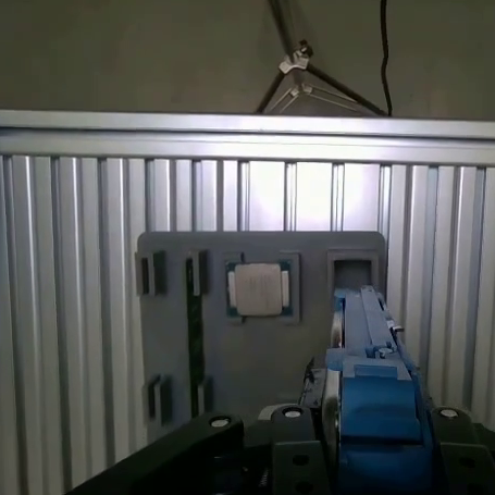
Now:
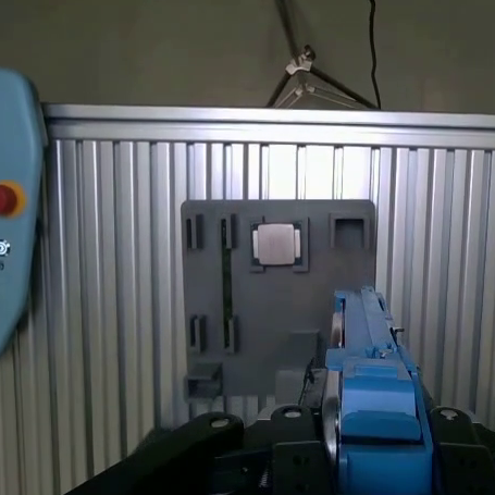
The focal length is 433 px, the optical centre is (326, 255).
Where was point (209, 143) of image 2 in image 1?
[173, 159]
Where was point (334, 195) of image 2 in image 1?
[333, 224]
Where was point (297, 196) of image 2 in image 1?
[286, 226]
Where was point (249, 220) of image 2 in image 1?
[224, 258]
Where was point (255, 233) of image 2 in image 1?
[231, 275]
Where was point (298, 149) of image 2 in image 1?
[287, 167]
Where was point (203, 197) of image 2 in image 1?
[167, 227]
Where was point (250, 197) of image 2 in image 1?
[226, 227]
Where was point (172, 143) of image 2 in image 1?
[126, 158]
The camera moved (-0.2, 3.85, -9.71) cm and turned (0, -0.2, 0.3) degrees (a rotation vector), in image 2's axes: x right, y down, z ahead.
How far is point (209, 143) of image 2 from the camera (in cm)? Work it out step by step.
Match in image 1: (173, 159)
Lens distortion: small
Corrected for the turn = (173, 159) rotated by (0, 0.2, -0.3) degrees = (174, 160)
Parallax in x = 174 - 209 = -35 px
Pixels from centre = 174 - 326 = -152 px
Depth = (focal length × move right - pixels from centre × move ahead) / parallax = (433 × (-0.2) - (-152) × (-9.71)) / (-35) = (-86.6 - 1475.92) / (-35) = -1562.52 / (-35) = 44.6 cm
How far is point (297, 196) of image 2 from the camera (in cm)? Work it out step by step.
Match in image 1: (286, 226)
Lens distortion: small
Corrected for the turn = (286, 226) rotated by (0, 0.2, -0.3) degrees = (287, 226)
Parallax in y = 226 - 196 = 30 px
Pixels from centre = 226 - 255 = -29 px
Depth = (focal length × move down - pixels from centre × move ahead) / parallax = (433 × 3.85 - (-29) × (-9.71)) / 30 = (1667.05 - 281.59) / 30 = 1385.46 / 30 = 46.2 cm
